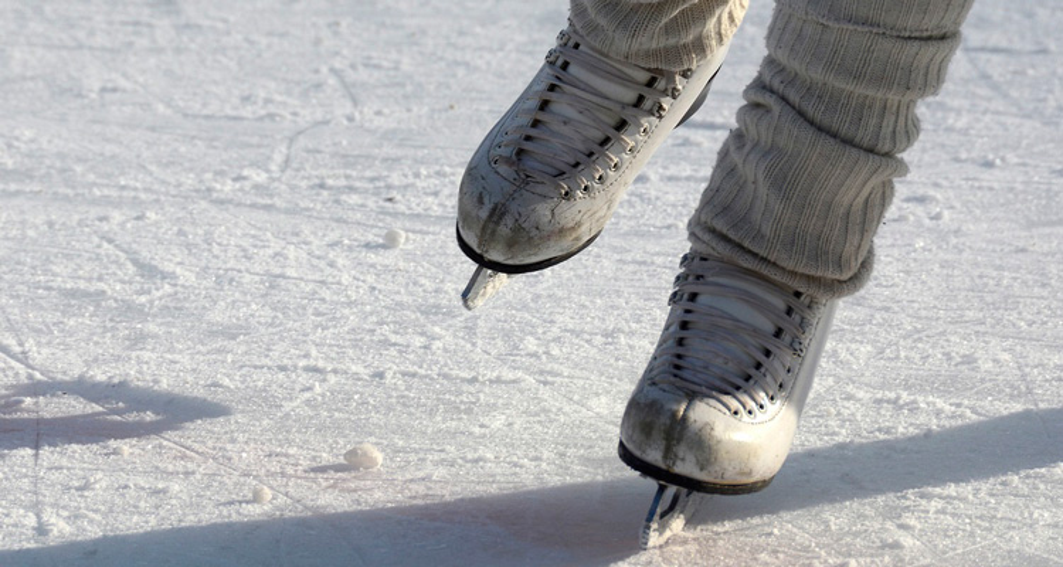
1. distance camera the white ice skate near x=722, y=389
Around 1.15 m.
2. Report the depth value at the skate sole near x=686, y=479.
Its depth is about 1.12 m.
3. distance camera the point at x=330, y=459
Approximately 1.26 m.
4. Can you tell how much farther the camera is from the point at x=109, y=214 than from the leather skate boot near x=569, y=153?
by 0.41 m
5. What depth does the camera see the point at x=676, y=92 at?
Somewhere near 1.31 m.
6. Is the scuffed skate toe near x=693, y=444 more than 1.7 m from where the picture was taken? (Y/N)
N
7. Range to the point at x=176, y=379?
1.36 m or so.
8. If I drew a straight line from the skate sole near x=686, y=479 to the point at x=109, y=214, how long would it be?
Around 0.75 m.
